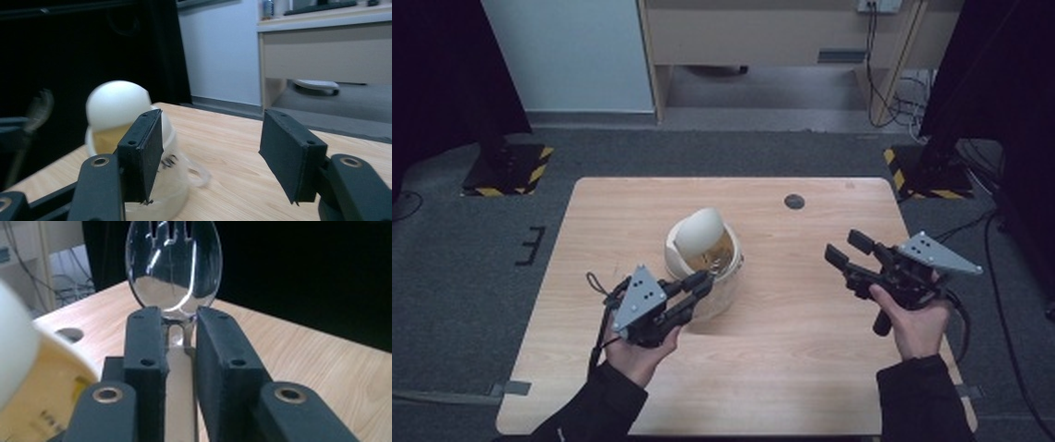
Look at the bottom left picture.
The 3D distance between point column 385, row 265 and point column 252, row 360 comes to 34.7 in.
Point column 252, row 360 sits 3.2 in from the camera.
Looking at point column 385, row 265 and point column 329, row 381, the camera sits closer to point column 329, row 381.
